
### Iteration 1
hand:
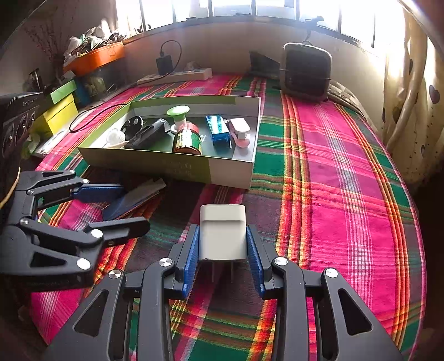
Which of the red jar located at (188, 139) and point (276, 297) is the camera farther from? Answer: The red jar located at (188, 139)
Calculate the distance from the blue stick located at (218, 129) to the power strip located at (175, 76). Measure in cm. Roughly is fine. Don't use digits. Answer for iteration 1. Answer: Thirty-eight centimetres

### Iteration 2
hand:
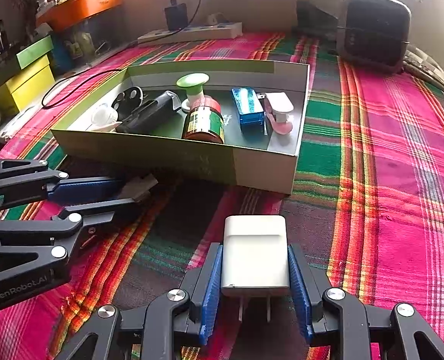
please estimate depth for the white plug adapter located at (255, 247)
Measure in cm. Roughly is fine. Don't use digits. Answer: Eleven centimetres
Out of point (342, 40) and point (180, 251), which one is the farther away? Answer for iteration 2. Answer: Point (342, 40)
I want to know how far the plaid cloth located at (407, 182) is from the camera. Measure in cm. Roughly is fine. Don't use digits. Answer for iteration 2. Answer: Fourteen centimetres
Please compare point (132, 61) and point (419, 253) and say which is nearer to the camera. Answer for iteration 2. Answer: Point (419, 253)
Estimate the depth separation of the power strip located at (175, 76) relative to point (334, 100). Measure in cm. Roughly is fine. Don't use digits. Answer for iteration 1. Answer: Ten centimetres
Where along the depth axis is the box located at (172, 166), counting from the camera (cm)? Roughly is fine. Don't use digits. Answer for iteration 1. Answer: Sixteen centimetres
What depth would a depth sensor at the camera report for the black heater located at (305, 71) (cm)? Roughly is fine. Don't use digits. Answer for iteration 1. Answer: Twenty-seven centimetres
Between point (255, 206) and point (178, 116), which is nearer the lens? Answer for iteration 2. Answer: Point (255, 206)
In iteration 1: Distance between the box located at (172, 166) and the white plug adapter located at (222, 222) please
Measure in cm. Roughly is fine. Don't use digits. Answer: Eight centimetres
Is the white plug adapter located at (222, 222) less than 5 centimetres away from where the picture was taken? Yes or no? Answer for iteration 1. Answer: No
